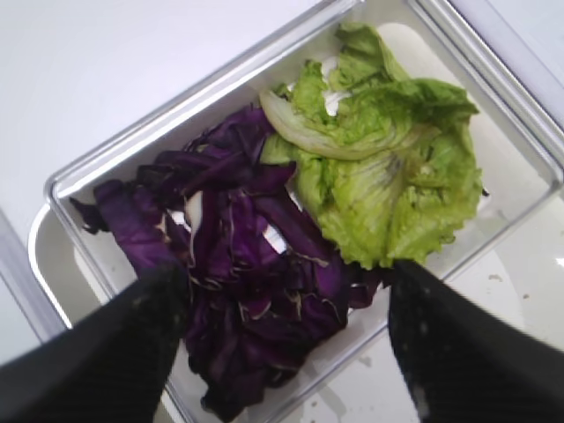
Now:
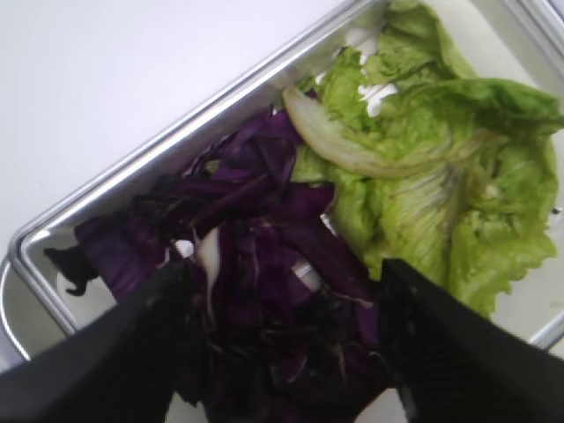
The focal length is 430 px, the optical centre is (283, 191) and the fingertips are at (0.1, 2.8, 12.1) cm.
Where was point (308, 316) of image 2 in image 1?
[272, 268]
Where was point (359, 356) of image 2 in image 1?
[314, 303]
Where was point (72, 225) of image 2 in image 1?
[92, 185]
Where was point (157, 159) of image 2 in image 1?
[159, 137]
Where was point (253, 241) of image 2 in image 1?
[230, 207]
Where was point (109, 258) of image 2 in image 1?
[118, 216]
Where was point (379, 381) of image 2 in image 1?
[330, 324]
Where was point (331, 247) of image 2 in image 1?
[294, 215]
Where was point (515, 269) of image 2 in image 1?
[441, 228]
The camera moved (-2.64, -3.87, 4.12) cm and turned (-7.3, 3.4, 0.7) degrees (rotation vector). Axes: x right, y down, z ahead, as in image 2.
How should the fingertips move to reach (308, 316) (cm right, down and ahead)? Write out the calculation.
In image 1: (272, 268)
Lens distortion: small
Corrected for the turn = (272, 268) rotated by (7.3, -3.4, -0.7) degrees = (247, 213)
Shift in y = 213 - 316 = -103 px
Pixels from centre = 213 - 191 = 22 px
Depth = (focal length × move down - pixels from centre × move ahead) / shift = (430 × (-3.87) - 22 × 4.12) / (-103) = (-1664.1 - 90.64) / (-103) = -1754.74 / (-103) = 17.0 cm
Right of the camera = (x - centre x) × depth / focal length = (308 - 283) × 17.0 / 430 = 1.0 cm
Down from the camera = (y - centre y) × depth / focal length = (316 - 191) × 17.0 / 430 = 4.9 cm
Offset = (right, down, depth) - fingertips = (1.0, 4.9, 17.0) - (0.1, 2.8, 12.1) = (0.9, 2.1, 4.9) cm
Between the fingers? no
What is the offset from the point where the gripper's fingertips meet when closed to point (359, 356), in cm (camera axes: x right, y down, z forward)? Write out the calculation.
In image 1: (314, 303)
Lens distortion: small
Corrected for the turn = (314, 303) rotated by (7.3, -3.4, -0.7) degrees = (289, 246)
Shift in y = 246 - 356 = -110 px
Pixels from centre = 246 - 191 = 55 px
Depth = (focal length × move down - pixels from centre × move ahead) / shift = (430 × (-3.87) - 55 × 4.12) / (-110) = (-1664.1 - 226.6) / (-110) = -1890.7 / (-110) = 17.2 cm
Right of the camera = (x - centre x) × depth / focal length = (359 - 283) × 17.2 / 430 = 3.0 cm
Down from the camera = (y - centre y) × depth / focal length = (356 - 191) × 17.2 / 430 = 6.6 cm
Offset = (right, down, depth) - fingertips = (3.0, 6.6, 17.2) - (0.1, 2.8, 12.1) = (2.9, 3.8, 5.1) cm
Between the fingers? no
